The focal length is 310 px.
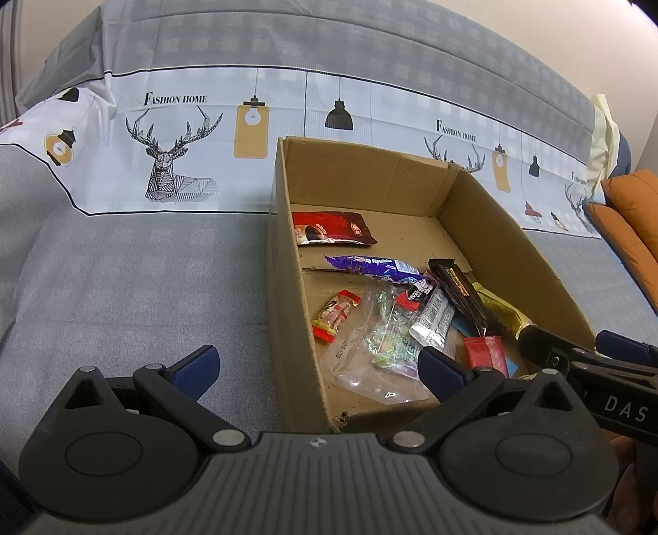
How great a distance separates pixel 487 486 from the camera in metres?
0.041

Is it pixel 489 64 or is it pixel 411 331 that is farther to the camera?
pixel 489 64

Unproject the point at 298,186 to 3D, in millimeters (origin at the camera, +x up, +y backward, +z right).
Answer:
(128, -420, -30)

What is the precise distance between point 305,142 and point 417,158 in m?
0.167

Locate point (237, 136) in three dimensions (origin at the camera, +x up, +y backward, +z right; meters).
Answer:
(0.258, -0.509, -0.153)

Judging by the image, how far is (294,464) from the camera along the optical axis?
0.053 meters

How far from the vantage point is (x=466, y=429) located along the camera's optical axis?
61mm

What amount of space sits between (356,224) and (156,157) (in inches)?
14.65

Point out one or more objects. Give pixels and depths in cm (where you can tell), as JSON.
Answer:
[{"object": "small red packet", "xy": [486, 354], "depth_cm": 28.3}, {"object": "black bar", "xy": [460, 292], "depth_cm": 32.8}, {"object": "purple candy roll", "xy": [372, 267], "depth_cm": 32.5}, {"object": "cloth", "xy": [123, 288], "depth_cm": 31.1}, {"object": "open cardboard box", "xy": [283, 254]}, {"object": "dark red coffee sachet", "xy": [333, 228], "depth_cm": 39.9}]

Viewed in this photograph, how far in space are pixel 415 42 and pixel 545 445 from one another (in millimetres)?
753

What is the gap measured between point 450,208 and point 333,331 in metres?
0.315

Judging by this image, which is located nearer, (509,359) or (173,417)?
(173,417)

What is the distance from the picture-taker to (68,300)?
277 millimetres

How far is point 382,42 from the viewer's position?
1.670 feet

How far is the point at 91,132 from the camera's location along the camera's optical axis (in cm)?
38.9

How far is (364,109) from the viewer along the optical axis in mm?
564

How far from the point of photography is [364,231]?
415 millimetres

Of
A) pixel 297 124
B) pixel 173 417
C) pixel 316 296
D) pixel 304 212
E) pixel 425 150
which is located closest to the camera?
pixel 173 417
